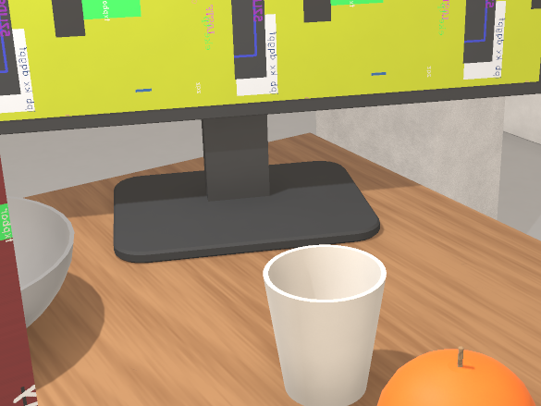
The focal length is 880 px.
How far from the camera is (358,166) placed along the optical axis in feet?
2.878

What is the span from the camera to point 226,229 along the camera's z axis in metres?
0.727

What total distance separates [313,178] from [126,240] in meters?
0.200

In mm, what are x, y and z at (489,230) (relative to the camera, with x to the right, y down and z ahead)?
(182, 23, 732)

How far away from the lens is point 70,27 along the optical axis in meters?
0.696

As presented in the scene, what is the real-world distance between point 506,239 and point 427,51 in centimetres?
17.2

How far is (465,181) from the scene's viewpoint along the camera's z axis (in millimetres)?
1811

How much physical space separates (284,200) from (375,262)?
10.54 inches

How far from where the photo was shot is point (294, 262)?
1.764 feet

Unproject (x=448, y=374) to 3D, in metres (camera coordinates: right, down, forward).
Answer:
(0.084, 0.081, 0.418)

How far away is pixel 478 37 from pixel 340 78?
0.125 metres

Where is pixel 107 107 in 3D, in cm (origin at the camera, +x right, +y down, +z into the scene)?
(-13.3, -7.8, 72.5)

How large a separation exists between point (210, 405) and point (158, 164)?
2200 mm

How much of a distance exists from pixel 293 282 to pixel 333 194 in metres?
0.258

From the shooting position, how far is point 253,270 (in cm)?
68.1

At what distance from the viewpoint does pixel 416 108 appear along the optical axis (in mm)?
1750

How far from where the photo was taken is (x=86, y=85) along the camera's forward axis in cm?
71.5

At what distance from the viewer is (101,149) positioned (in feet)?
9.289
